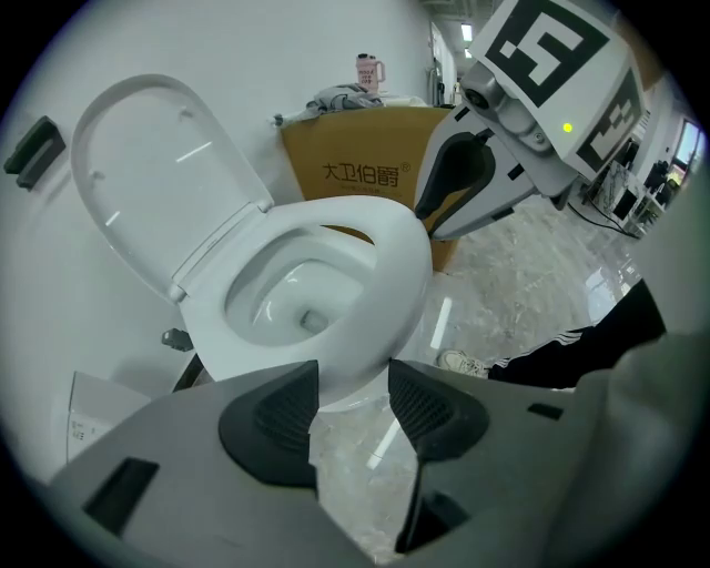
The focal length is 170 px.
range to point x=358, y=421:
48.7 cm
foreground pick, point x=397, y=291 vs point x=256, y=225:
point x=397, y=291
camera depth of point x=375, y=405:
51.0 cm
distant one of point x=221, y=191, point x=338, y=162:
point x=338, y=162
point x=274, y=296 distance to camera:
47.5 cm
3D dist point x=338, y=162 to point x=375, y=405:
93.3 cm
